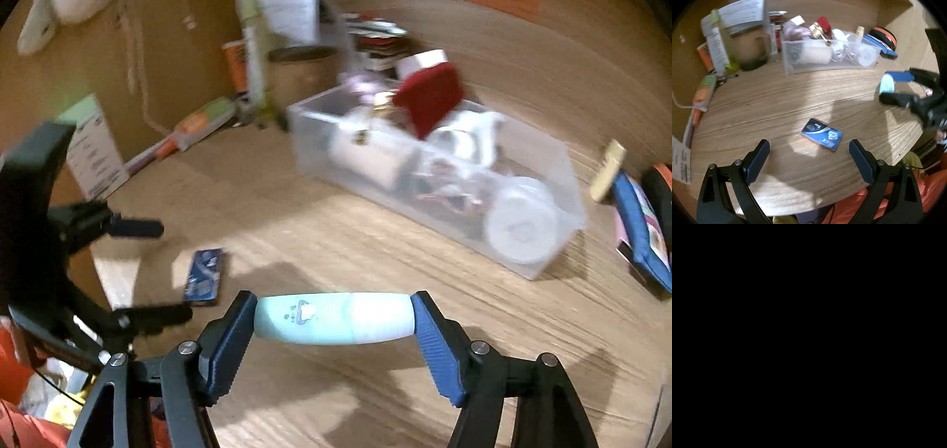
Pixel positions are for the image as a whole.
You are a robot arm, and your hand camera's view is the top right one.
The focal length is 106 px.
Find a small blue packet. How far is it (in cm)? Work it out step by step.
Location: (821, 134)
Edges: (805, 125), (839, 143)
Span in pixels = √((839 − 805)² + (143 − 125)²) = 38 px
Real span ≈ 4.8 cm
Distance from the camera = focal length × real span ÷ span in pixels = 106 × 4.8 ÷ 38 = 13.4 cm
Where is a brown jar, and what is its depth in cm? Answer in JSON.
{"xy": [752, 51], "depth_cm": 19.7}
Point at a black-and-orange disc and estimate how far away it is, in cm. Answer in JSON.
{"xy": [884, 37], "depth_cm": 29.6}
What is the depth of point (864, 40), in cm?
24.3
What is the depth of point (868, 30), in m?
0.375
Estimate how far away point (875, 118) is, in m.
0.148
